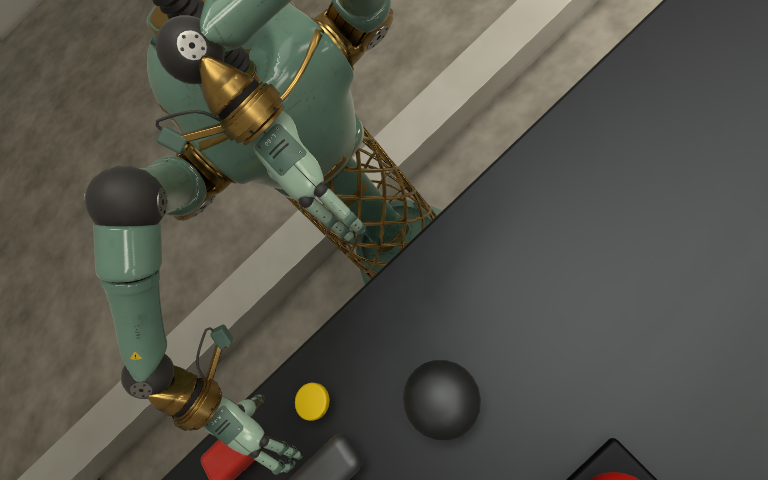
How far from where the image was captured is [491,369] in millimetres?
716

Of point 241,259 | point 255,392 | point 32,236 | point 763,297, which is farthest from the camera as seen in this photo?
point 32,236

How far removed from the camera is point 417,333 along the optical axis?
77.3 centimetres

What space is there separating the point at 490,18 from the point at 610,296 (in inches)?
66.10

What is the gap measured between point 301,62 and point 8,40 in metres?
3.986

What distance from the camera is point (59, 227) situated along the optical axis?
8.092ft

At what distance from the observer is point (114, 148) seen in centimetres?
253.5

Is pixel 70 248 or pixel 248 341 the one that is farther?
pixel 70 248

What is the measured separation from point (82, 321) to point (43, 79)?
1.855 meters

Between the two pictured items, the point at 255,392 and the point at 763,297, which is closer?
the point at 763,297

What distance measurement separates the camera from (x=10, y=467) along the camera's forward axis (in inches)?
80.28

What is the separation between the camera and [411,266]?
0.816m

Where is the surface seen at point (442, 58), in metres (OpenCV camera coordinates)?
(0.259, -0.803, 2.005)

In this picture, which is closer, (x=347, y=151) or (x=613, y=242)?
(x=613, y=242)

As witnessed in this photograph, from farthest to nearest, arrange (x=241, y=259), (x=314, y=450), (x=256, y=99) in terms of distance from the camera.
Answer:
(x=241, y=259)
(x=314, y=450)
(x=256, y=99)

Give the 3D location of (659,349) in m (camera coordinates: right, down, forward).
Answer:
(0.396, 0.157, 0.652)

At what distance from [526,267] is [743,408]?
334mm

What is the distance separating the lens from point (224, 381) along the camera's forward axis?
6.005 ft

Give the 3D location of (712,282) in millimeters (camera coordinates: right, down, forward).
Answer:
(476, 62, 658)

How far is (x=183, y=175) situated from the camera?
0.588 m

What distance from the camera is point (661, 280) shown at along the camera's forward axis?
26.76 inches

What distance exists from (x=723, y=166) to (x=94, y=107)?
3.108m

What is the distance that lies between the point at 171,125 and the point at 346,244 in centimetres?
155.6
